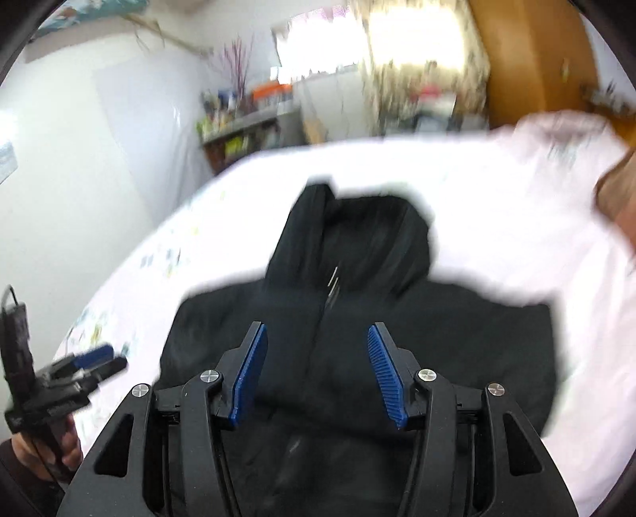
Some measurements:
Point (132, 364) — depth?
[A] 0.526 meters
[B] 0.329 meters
B
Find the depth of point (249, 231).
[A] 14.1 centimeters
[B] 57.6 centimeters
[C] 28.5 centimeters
B
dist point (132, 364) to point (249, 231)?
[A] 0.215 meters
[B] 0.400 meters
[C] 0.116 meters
B
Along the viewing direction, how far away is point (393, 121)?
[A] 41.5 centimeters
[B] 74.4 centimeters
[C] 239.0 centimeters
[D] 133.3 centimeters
D
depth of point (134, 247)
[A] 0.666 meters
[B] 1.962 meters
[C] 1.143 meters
C
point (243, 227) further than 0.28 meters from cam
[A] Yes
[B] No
A
